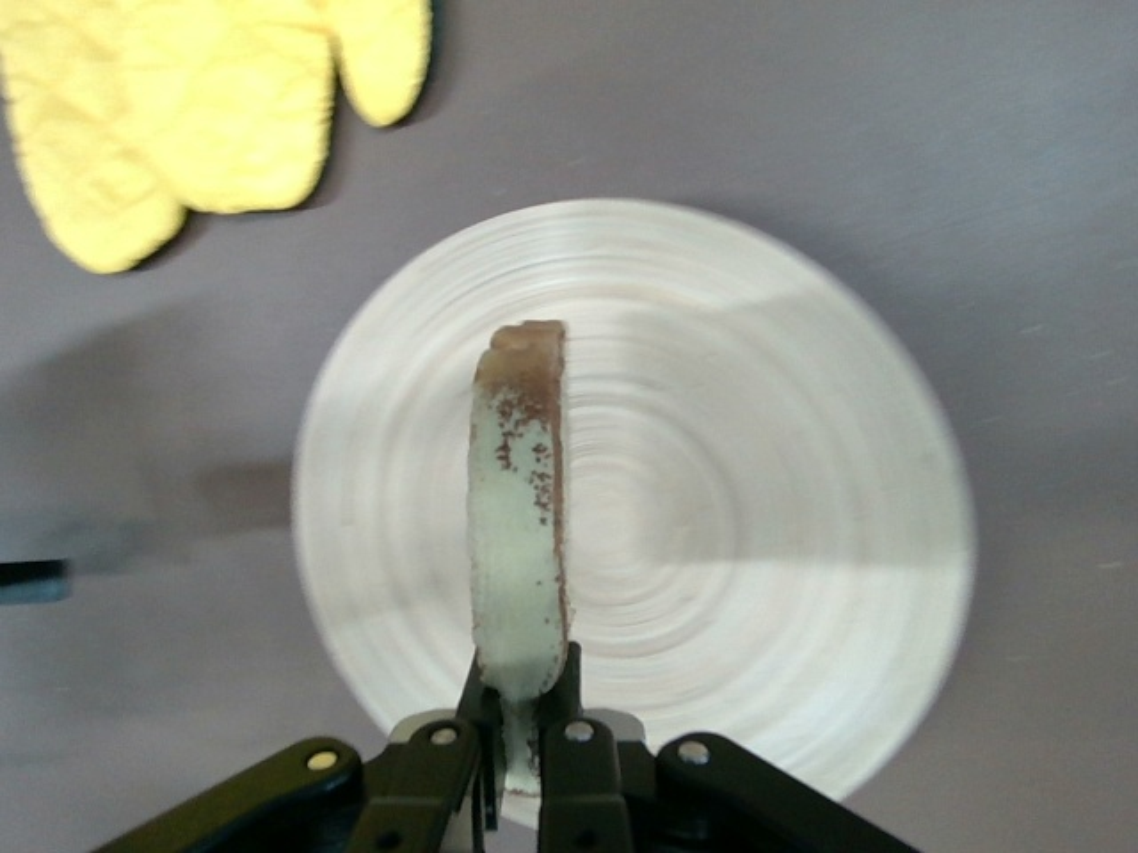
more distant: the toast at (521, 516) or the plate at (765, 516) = the plate
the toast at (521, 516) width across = 0.017 m
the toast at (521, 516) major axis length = 0.091 m
